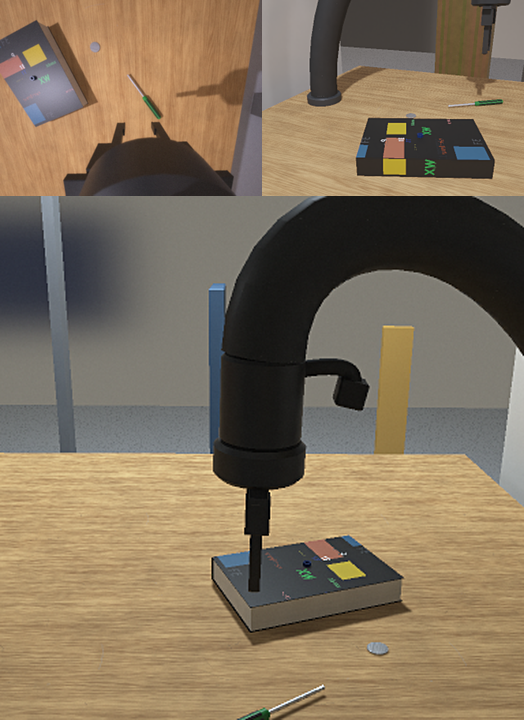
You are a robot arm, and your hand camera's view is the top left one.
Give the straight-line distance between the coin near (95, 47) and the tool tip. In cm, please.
Approximately 22.1 centimetres
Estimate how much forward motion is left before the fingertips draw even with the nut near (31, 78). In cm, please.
Approximately 11.1 centimetres
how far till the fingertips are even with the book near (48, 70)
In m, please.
Approximately 0.112 metres
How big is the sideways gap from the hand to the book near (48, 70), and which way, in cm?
20.3 centimetres left
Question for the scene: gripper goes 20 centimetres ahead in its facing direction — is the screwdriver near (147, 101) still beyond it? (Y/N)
N
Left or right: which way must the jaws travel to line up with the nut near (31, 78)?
Left
